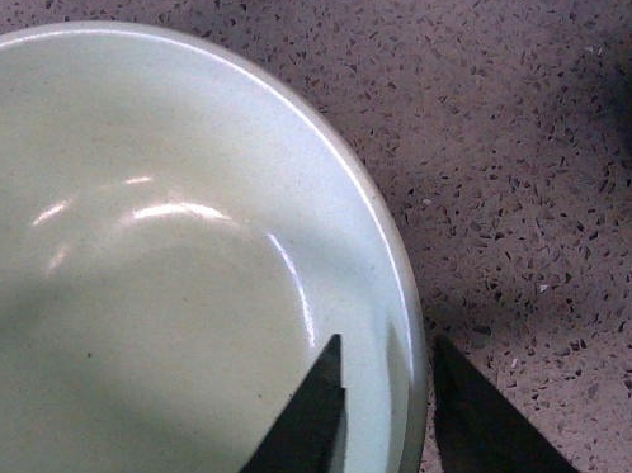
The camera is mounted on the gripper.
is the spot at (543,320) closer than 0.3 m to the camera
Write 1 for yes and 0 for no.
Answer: 1
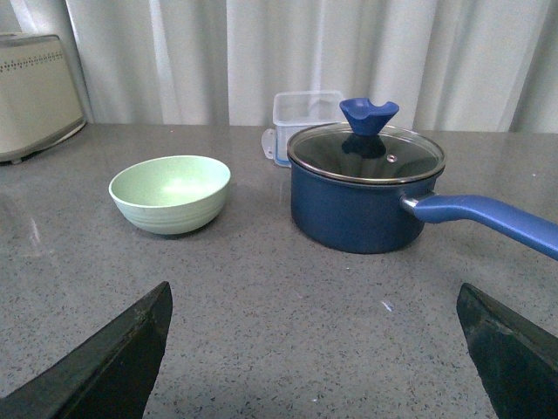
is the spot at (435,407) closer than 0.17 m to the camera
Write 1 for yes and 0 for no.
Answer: 0
